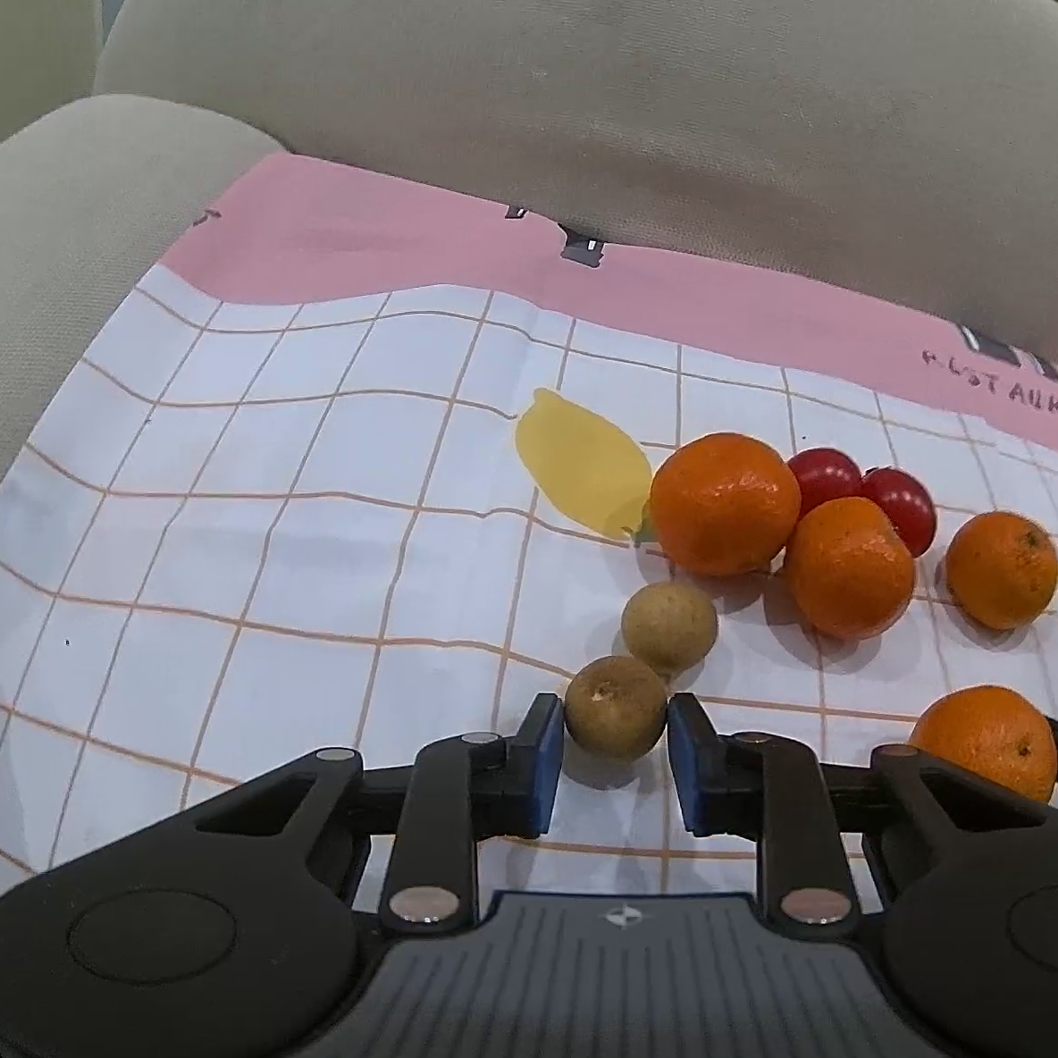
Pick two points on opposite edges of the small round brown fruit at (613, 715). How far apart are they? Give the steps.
Real span ≈ 2.4 cm
Endpoints: (609, 759), (620, 657)
Apparent span = √((620 - 609)² + (759 - 657)²) = 103 px
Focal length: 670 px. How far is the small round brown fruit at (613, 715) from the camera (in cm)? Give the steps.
Distance = focal length × real span / apparent span = 670 × 2.4 / 103 = 15.6 cm
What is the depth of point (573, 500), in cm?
22.3
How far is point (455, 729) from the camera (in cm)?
17.0
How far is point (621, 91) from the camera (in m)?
0.33
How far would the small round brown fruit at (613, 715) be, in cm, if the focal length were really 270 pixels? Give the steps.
Distance = focal length × real span / apparent span = 270 × 2.4 / 103 = 6.3 cm
